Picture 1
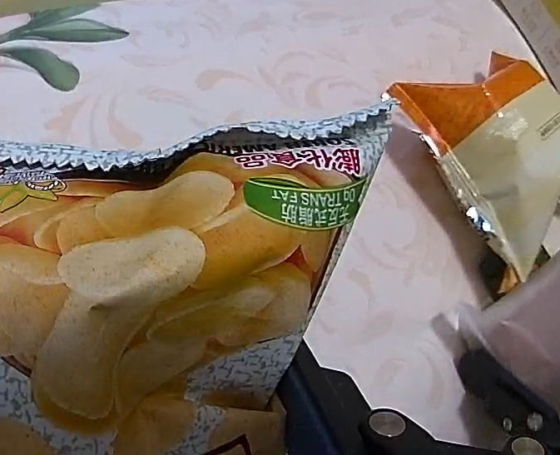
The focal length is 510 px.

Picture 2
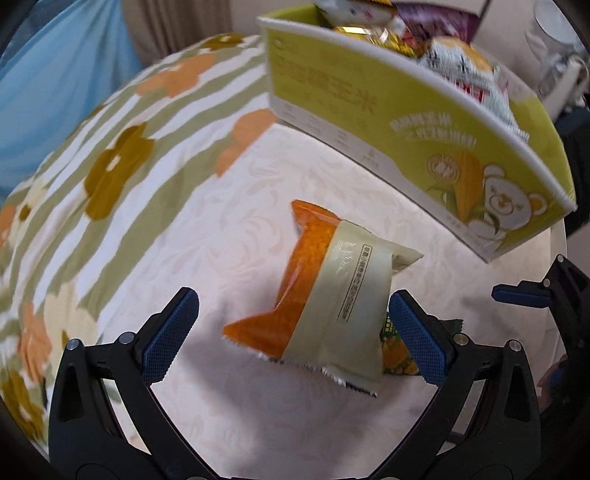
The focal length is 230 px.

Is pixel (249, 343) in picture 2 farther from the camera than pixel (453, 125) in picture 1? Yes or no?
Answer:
no
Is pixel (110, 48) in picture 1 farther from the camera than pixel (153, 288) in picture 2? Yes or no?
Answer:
yes
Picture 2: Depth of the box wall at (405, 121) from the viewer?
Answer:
about 13.9 centimetres
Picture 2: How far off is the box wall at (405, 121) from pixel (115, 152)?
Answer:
about 65.8 centimetres
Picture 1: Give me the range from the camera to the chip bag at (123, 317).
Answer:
about 7.6 centimetres
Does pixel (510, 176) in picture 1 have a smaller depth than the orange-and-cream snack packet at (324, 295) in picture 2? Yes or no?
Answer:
no
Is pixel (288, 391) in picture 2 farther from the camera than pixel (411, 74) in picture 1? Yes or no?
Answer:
no
